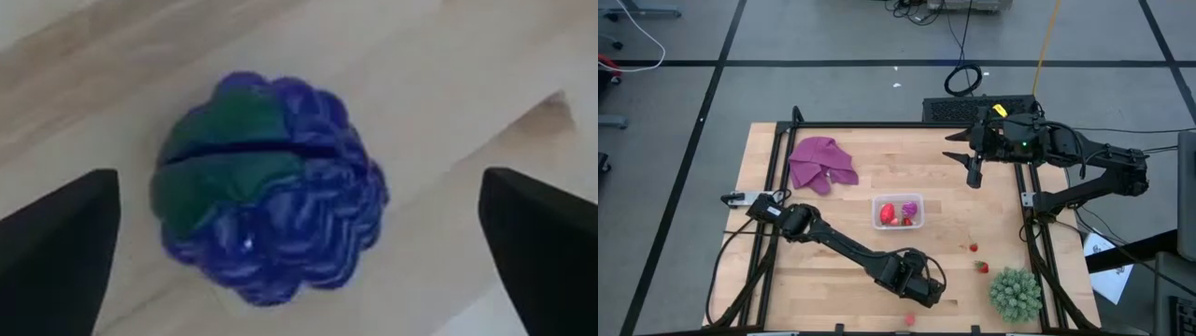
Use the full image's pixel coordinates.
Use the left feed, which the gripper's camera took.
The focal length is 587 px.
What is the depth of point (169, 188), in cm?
13.0
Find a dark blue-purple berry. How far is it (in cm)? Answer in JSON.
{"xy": [266, 210], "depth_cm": 12.0}
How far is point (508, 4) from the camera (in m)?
0.184
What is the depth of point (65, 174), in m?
0.141
